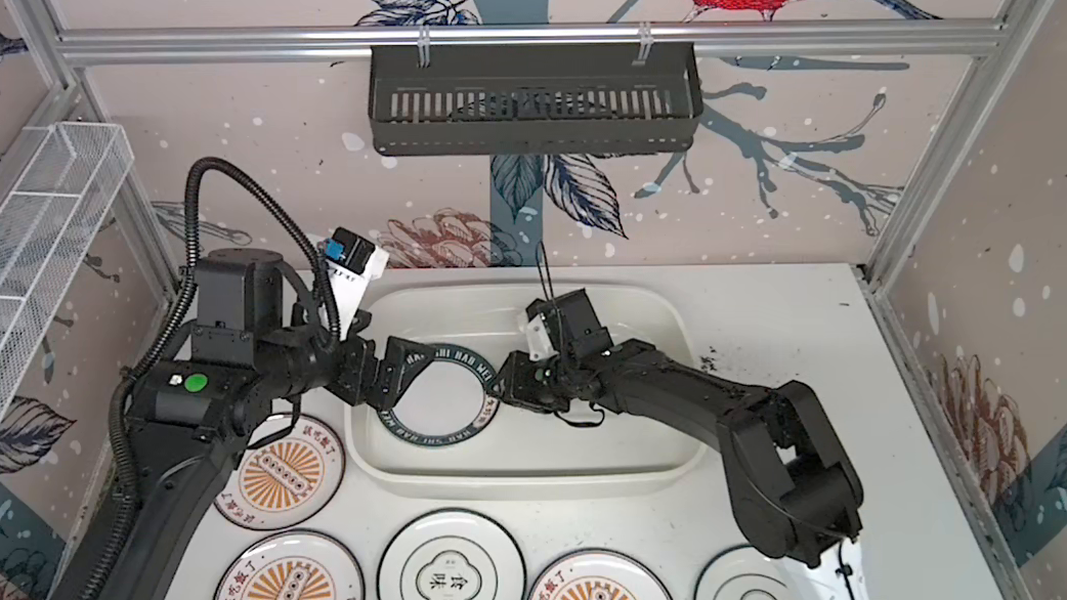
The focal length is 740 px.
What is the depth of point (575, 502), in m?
0.972
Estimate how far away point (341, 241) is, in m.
0.643
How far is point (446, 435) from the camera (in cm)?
100.8
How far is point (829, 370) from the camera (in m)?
1.113
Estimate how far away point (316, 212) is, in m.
1.183
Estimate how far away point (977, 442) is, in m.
1.031
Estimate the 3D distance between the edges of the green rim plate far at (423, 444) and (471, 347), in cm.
17.0
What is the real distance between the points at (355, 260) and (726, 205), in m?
0.750
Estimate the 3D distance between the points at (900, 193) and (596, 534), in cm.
72.1
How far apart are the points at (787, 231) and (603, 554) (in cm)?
63.7
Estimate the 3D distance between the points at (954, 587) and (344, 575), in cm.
74.0
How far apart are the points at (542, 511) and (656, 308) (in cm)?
34.1
